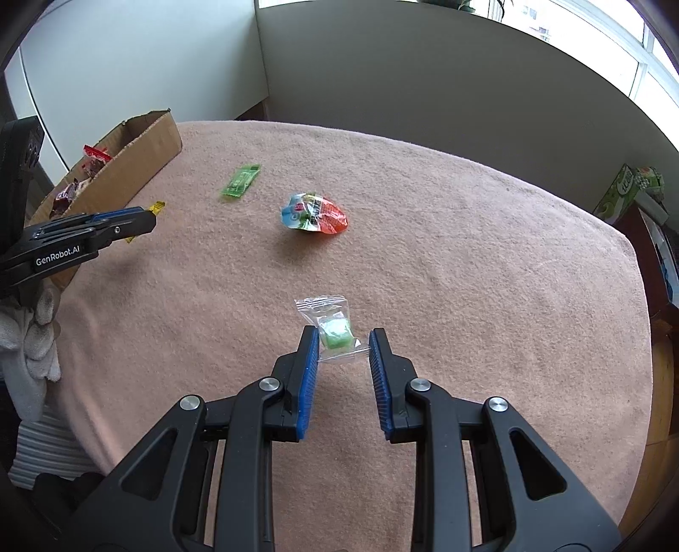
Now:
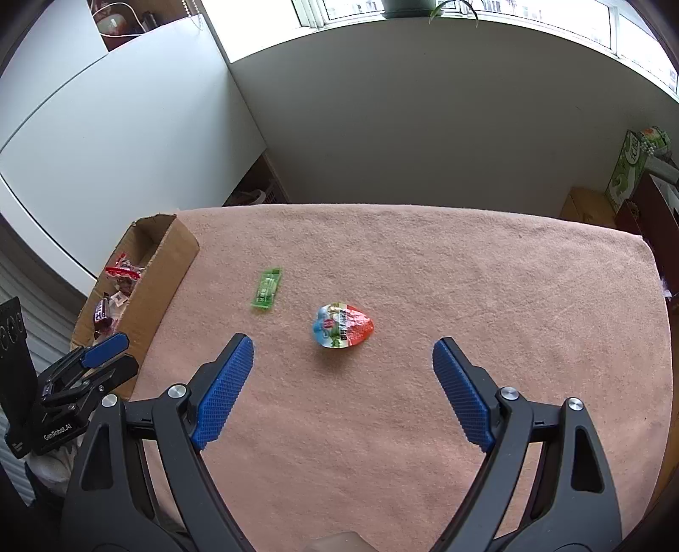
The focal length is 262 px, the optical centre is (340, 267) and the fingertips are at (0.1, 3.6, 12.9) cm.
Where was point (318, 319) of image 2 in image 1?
[289, 204]
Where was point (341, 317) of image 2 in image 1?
[314, 205]
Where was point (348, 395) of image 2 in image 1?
[305, 290]
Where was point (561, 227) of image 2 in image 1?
[548, 196]
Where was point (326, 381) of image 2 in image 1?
[282, 272]
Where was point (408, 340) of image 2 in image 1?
[384, 244]
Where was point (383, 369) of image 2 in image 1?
[351, 267]
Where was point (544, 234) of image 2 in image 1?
[531, 195]
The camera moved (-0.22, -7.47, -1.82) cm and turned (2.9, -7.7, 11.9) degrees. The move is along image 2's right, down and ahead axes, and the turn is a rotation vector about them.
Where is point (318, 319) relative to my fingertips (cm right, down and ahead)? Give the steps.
Same point in image 1: (289, 204)
Lens distortion: small
With the camera's turn undone = (289, 204) rotated by (-2.9, 7.7, -11.9) degrees = (315, 227)
Disparity in y = 227 - 319 = -92 px
Pixels from centre = 227 - 267 = -40 px
Depth = (focal length * move down - pixels from centre * move ahead) / disparity = (262 * (-7.47) - (-40) * (-1.82)) / (-92) = (-1957.14 - 72.8) / (-92) = -2029.94 / (-92) = 22.1 cm
Right of the camera = (x - centre x) * depth / focal length = (318 - 340) * 22.1 / 262 = -1.9 cm
Down from the camera = (y - centre y) * depth / focal length = (319 - 267) * 22.1 / 262 = 4.4 cm
From the fingertips = (right, down, depth) - fingertips = (-1.9, 4.4, 22.1) - (0.1, 3.6, 12.9) = (-2.0, 0.8, 9.2) cm
If I closed now, would that point be between the fingertips? no
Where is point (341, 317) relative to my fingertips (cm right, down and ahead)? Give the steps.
Same point in image 1: (314, 205)
Lens distortion: small
With the camera's turn undone = (314, 205) rotated by (-2.9, 7.7, -11.9) degrees = (338, 222)
Disparity in y = 222 - 317 = -95 px
Pixels from centre = 222 - 267 = -45 px
Depth = (focal length * move down - pixels from centre * move ahead) / disparity = (262 * (-7.47) - (-45) * (-1.82)) / (-95) = (-1957.14 - 81.9) / (-95) = -2039.04 / (-95) = 21.5 cm
Right of the camera = (x - centre x) * depth / focal length = (341 - 340) * 21.5 / 262 = 0.1 cm
Down from the camera = (y - centre y) * depth / focal length = (317 - 267) * 21.5 / 262 = 4.1 cm
From the fingertips = (right, down, depth) - fingertips = (0.1, 4.1, 21.5) - (0.1, 3.6, 12.9) = (0.0, 0.5, 8.6) cm
If I closed now, would that point be between the fingertips? no
